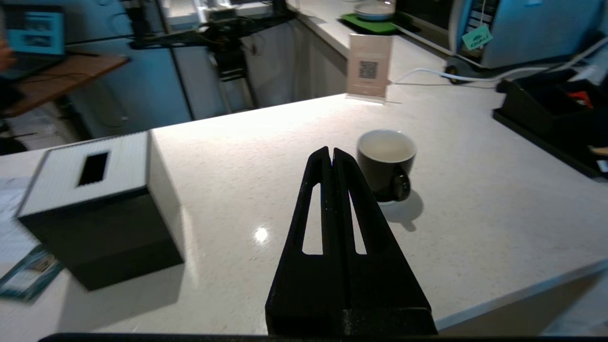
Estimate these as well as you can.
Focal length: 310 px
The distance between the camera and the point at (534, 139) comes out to 62 cm.
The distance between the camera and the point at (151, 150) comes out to 40 cm.
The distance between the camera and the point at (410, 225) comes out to 48 cm.
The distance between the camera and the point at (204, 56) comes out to 178 cm.
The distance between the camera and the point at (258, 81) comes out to 194 cm.
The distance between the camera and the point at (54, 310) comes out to 39 cm.
